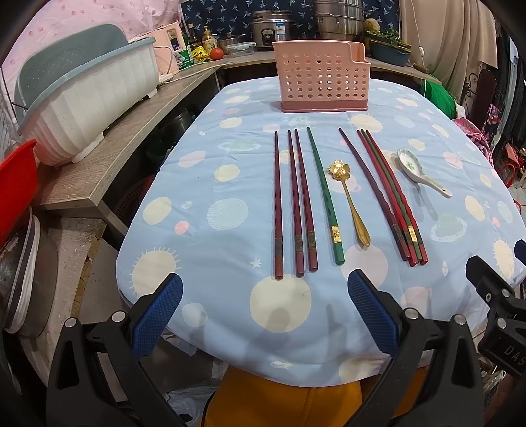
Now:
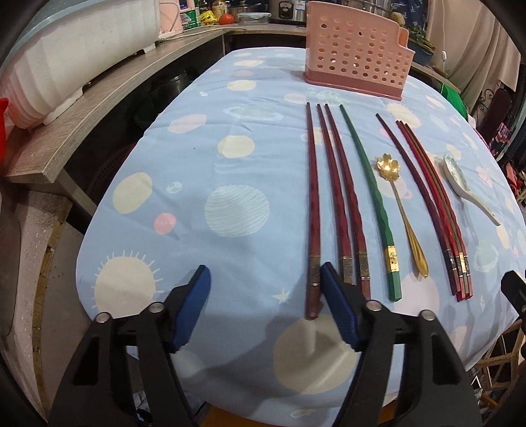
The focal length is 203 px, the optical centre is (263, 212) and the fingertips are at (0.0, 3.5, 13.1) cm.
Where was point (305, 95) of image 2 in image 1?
[279, 124]
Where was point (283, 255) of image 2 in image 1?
[257, 238]
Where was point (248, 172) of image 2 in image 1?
[235, 189]
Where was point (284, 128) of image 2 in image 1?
[261, 155]
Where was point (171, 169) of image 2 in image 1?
[183, 192]
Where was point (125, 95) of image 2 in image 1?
[142, 139]
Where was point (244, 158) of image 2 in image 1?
[232, 180]
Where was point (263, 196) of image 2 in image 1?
[244, 204]
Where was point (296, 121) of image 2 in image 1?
[270, 147]
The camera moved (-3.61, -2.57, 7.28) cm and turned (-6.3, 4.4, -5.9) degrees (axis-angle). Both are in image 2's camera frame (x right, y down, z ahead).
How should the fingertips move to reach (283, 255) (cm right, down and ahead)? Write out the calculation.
Same point in image 1: (257, 238)
Lens distortion: small
Corrected for the turn = (257, 238) rotated by (6.3, -4.4, 5.9) degrees = (240, 214)
Disparity in x = 240 − 283 = -43 px
Pixels from centre = 240 − 263 = -23 px
Depth = (focal length × move right − pixels from centre × move ahead) / disparity = (203 × (-3.61) − (-23) × 7.28) / (-43) = (-732.83 − (-167.44)) / (-43) = -565.39 / (-43) = 13.1 cm
Right of the camera = (x − centre x) × depth / focal length = (283 − 263) × 13.1 / 203 = 1.3 cm
Down from the camera = (y − centre y) × depth / focal length = (255 − 212) × 13.1 / 203 = 2.8 cm
Offset = (right, down, depth) − fingertips = (1.3, 2.8, 13.1) − (0.0, 3.5, 13.1) = (1.3, -0.7, 0.0) cm
Is that point where the fingertips would close? yes
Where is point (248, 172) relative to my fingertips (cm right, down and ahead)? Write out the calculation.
Same point in image 1: (235, 189)
Lens distortion: small
Corrected for the turn = (235, 189) rotated by (6.3, -4.4, 5.9) degrees = (222, 162)
Disparity in x = 222 − 248 = -26 px
Pixels from centre = 222 − 263 = -41 px
Depth = (focal length × move right − pixels from centre × move ahead) / disparity = (203 × (-3.61) − (-41) × 7.28) / (-26) = (-732.83 − (-298.48)) / (-26) = -434.35 / (-26) = 16.7 cm
Right of the camera = (x − centre x) × depth / focal length = (248 − 263) × 16.7 / 203 = -1.2 cm
Down from the camera = (y − centre y) × depth / focal length = (172 − 212) × 16.7 / 203 = -3.3 cm
Offset = (right, down, depth) − fingertips = (-1.2, -3.3, 16.7) − (0.0, 3.5, 13.1) = (-1.2, -6.8, 3.6) cm
Is that point where the fingertips would close? no
